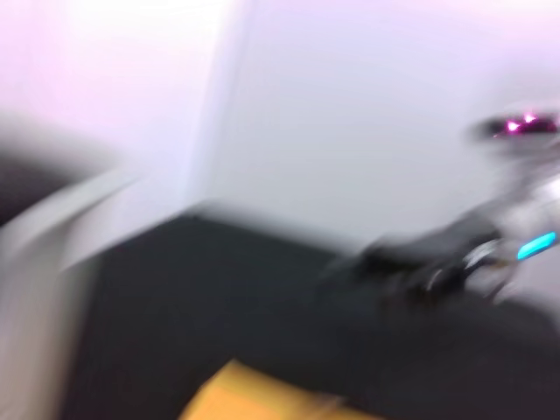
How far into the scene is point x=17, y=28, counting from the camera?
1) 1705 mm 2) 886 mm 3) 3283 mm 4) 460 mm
4)
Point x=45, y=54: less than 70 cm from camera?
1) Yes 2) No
1)
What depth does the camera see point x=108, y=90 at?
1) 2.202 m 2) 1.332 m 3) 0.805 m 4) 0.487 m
4)
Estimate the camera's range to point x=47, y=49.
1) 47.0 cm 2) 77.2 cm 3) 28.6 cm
1)
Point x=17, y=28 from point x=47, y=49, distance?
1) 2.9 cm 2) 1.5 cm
1)
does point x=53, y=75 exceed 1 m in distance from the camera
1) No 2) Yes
1)
